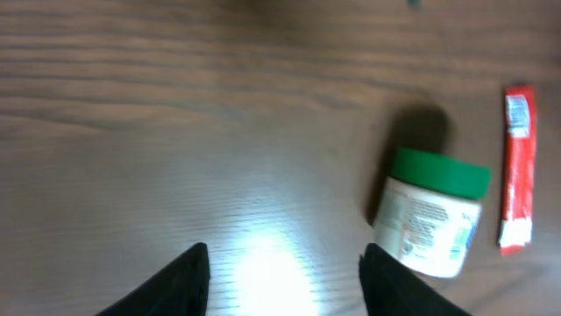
Question: Quick sanity check: is the red Original packet at <521, 110> closer than 20 inches to the end effector tips?
Options: Yes | No
Answer: Yes

